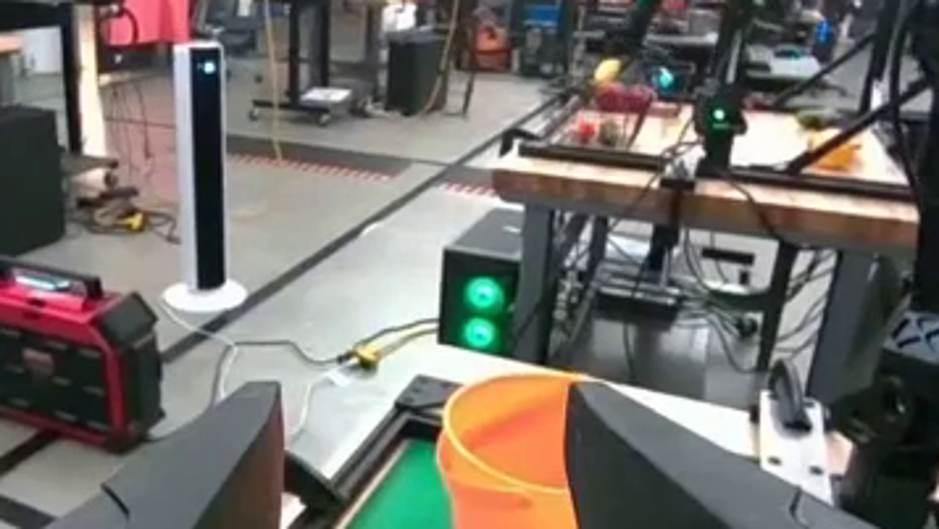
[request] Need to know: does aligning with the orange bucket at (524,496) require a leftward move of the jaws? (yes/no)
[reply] no
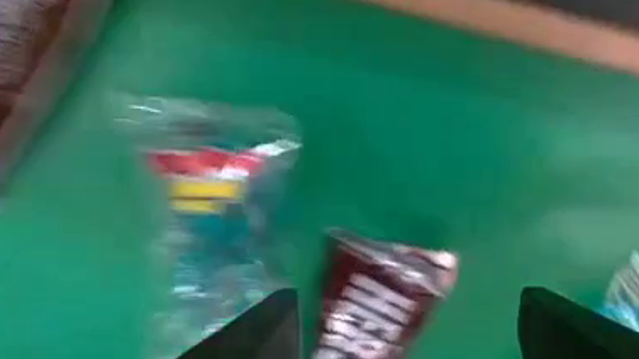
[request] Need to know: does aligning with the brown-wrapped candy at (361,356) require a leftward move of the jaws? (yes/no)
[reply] yes
